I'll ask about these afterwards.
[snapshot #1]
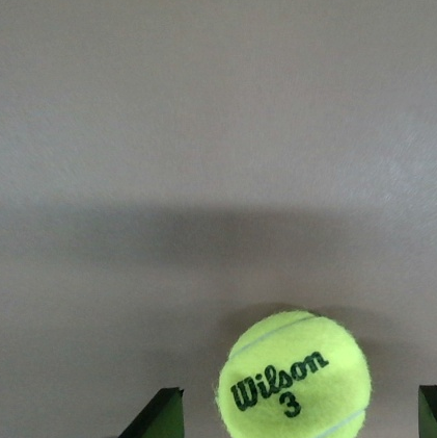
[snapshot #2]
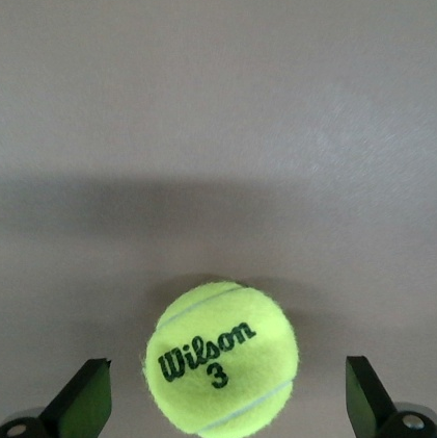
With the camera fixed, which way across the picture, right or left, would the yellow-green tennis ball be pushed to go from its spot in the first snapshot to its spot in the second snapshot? Left
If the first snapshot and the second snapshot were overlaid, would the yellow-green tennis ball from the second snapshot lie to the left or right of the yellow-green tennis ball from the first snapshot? Left
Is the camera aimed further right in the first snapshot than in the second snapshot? No
